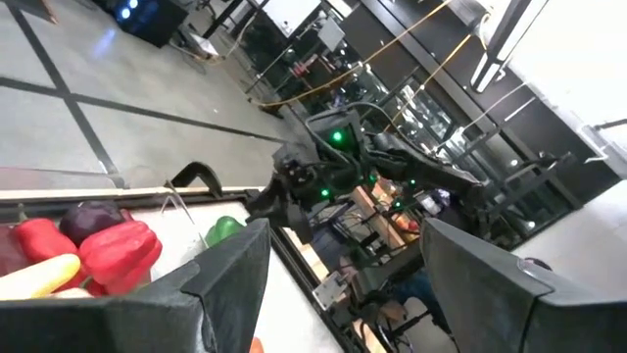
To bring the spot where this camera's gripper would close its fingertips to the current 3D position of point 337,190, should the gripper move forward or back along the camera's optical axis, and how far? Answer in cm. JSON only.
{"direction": "forward", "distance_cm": 37.5}

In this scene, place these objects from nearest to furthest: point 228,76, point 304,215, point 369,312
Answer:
point 304,215 < point 369,312 < point 228,76

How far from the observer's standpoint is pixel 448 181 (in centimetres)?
53.2

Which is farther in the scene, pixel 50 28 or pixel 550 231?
pixel 550 231

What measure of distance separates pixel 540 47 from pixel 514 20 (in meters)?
1.43

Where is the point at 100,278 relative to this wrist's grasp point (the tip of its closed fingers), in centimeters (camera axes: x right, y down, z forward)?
(-23.9, 8.6, 22.3)

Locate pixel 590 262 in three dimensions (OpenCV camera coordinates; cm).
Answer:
(308.1, 93.2, 353.6)

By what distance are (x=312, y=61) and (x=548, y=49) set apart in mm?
2583

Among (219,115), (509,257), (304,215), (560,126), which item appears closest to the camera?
(509,257)

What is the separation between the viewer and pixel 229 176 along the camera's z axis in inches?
101.45

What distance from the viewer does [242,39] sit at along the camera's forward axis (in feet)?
14.91

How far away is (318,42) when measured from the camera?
4155mm

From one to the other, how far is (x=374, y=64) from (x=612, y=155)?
9.272ft

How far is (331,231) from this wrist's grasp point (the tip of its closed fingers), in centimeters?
273.1

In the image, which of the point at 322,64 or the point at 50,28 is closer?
the point at 50,28

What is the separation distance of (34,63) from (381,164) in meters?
2.13

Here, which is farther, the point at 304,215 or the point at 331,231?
the point at 331,231

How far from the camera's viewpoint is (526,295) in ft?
0.19

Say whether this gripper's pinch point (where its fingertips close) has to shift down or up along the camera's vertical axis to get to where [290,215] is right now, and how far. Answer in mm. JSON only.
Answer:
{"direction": "down", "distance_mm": 32}

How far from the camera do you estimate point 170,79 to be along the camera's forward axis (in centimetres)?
286.5

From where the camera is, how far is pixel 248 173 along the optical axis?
2.87m

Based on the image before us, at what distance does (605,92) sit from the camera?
3.04m

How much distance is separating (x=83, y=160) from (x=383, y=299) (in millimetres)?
1593

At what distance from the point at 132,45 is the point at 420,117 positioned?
3187 mm

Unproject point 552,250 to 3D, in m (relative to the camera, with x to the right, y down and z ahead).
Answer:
(2.785, 0.840, 3.715)

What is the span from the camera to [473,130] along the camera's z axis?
12.565 feet

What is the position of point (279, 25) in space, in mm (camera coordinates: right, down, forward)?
(-495, -2068, 4234)
